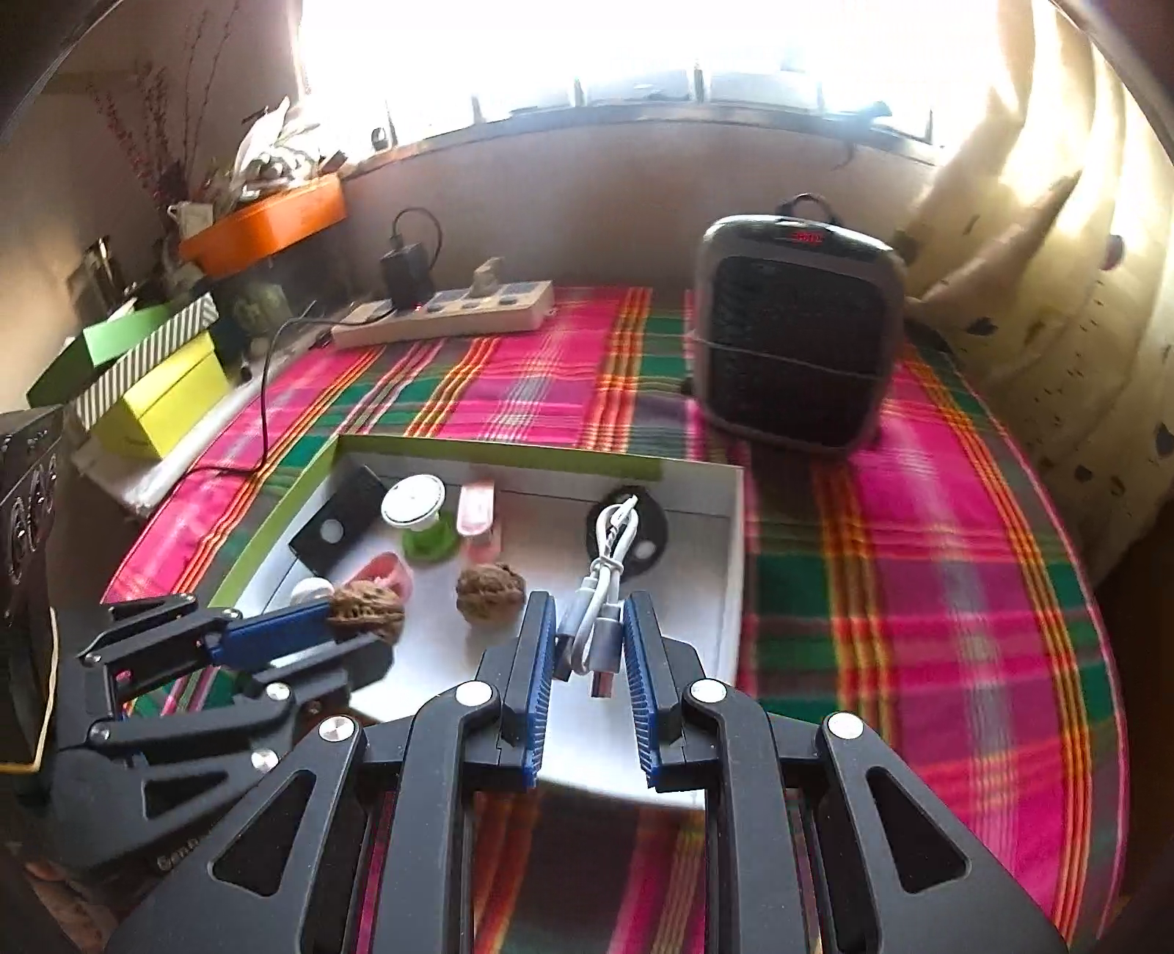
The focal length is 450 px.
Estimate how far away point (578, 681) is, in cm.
17.2
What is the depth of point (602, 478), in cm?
22.5
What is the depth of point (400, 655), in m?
0.186
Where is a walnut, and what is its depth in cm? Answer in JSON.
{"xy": [491, 594], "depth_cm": 17.7}
